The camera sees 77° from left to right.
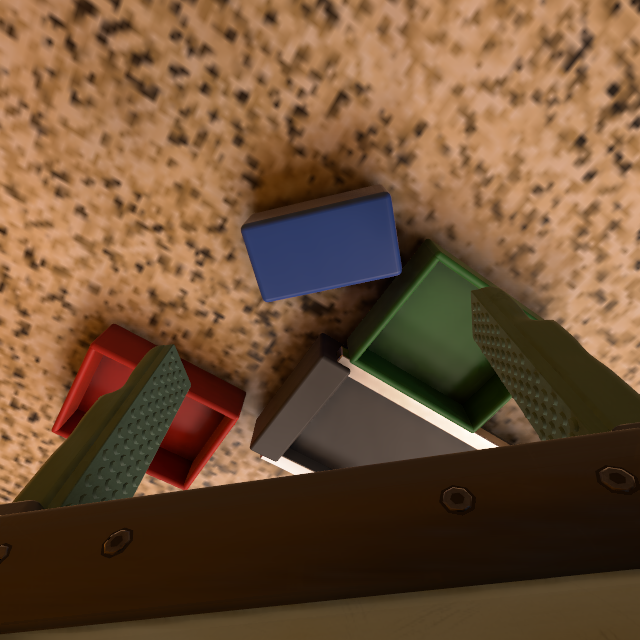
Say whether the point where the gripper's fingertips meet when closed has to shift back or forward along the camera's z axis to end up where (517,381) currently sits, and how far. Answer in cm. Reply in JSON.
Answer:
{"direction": "back", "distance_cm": 4.3}

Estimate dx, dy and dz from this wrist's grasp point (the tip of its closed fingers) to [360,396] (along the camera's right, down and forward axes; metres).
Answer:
(0.023, 0.038, 0.086)

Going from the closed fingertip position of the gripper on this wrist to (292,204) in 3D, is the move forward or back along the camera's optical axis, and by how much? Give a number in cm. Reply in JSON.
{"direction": "forward", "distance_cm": 5.2}

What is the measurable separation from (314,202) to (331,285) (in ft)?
0.13

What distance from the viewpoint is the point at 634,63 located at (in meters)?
0.17

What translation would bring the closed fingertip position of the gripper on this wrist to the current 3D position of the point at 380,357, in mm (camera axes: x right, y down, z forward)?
(35, 14, 84)

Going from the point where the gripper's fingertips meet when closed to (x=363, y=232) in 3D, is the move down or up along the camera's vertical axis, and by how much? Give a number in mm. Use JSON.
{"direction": "up", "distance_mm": 47}

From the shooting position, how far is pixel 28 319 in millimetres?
237

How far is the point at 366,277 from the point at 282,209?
53 millimetres

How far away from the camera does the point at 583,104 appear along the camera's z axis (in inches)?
7.19

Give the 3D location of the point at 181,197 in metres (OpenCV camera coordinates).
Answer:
(-0.070, -0.062, 0.204)

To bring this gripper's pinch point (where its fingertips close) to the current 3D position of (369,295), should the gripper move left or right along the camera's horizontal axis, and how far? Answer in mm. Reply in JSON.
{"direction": "right", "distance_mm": 27}

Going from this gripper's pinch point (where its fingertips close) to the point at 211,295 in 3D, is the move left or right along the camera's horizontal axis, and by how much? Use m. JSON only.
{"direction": "left", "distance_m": 0.062}

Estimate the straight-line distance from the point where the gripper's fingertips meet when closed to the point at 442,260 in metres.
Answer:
0.08

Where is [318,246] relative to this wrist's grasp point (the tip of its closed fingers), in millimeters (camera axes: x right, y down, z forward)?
(-1, -42, 33)

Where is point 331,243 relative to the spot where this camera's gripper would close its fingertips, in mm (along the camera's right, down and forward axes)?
(5, -43, 32)

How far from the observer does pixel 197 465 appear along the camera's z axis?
0.25 metres

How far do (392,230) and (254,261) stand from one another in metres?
0.07

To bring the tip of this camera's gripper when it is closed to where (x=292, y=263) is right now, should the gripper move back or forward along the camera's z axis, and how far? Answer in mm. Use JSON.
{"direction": "forward", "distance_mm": 37}

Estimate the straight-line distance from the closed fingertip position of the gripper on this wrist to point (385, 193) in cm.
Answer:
7.3
